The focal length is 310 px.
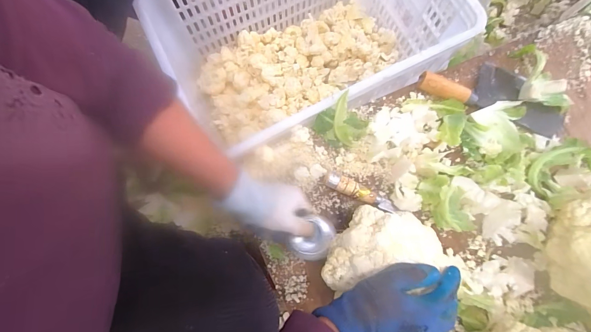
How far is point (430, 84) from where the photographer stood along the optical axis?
0.509 metres

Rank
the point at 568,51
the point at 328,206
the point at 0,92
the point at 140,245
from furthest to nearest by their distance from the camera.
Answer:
the point at 568,51 > the point at 328,206 > the point at 140,245 > the point at 0,92

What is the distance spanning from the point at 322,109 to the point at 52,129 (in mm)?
360

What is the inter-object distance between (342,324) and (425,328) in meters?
0.099

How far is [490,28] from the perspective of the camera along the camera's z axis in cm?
86.3

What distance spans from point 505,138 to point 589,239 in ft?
0.639

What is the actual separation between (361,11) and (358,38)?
0.307 feet

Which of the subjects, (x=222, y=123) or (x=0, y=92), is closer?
(x=0, y=92)

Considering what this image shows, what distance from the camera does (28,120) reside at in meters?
0.183

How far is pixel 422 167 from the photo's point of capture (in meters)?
0.492

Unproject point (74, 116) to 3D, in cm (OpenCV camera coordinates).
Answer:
(-16.1, -3.6, 22.3)

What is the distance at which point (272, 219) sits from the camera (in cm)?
39.5

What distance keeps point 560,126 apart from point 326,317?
1.755 feet

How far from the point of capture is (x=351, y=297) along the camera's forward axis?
351 mm

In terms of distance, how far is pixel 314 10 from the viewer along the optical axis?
2.720 ft

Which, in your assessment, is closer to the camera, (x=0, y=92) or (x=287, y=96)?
(x=0, y=92)

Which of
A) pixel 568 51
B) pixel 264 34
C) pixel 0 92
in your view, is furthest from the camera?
pixel 264 34

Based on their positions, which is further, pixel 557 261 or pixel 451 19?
pixel 451 19

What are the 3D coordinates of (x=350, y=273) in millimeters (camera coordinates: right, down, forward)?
(72, 141, 403)

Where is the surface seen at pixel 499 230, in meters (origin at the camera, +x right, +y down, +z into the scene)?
(0.316, 0.100, 0.477)

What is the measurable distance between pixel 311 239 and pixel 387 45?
0.566 metres

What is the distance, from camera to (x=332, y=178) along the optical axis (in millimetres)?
484

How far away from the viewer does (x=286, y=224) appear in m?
0.405
